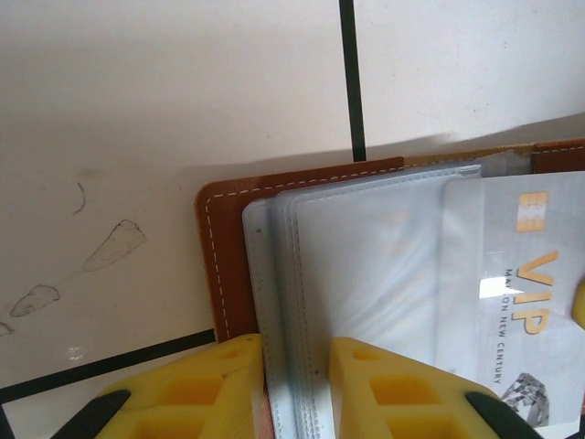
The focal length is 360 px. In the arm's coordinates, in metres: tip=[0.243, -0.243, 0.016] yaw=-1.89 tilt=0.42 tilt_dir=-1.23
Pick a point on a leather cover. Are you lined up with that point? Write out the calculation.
Leather cover: at (228, 265)
Where the gripper would land: (296, 353)
Offset right in the picture ≈ -0.016 m
Offset up in the picture ≈ 0.024 m
Picture right, in the arm's axes = (cos(yaw), sin(yaw)) = (cos(-1.89), sin(-1.89)) = (-0.314, -0.949)
Picture up, in the arm's axes = (-sin(yaw), cos(yaw)) = (0.949, -0.314)
Move = offset right × picture right + offset up × picture up = -0.016 × (-0.314, -0.949) + 0.024 × (0.949, -0.314) = (0.028, 0.008) m
Goal = tip + move = (0.243, -0.243) + (0.028, 0.008) = (0.271, -0.235) m
Distance to move = √(0.028² + 0.008²) = 0.029 m
Lined up (within 0.02 m)? 0.029 ≥ 0.02, so no
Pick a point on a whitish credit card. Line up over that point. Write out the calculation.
Whitish credit card: at (521, 275)
Where the gripper would land: (296, 353)
Offset right in the picture ≈ 0.066 m
Offset up in the picture ≈ 0.016 m
Picture right, in the arm's axes = (cos(yaw), sin(yaw)) = (cos(-1.89), sin(-1.89)) = (-0.314, -0.949)
Picture up, in the arm's axes = (-sin(yaw), cos(yaw)) = (0.949, -0.314)
Move = offset right × picture right + offset up × picture up = 0.066 × (-0.314, -0.949) + 0.016 × (0.949, -0.314) = (-0.006, -0.068) m
Goal = tip + move = (0.243, -0.243) + (-0.006, -0.068) = (0.237, -0.311) m
Distance to move = √((-0.006)² + (-0.068)²) = 0.068 m
Lined up to begin with (within 0.02 m)? 0.068 ≥ 0.02, so no
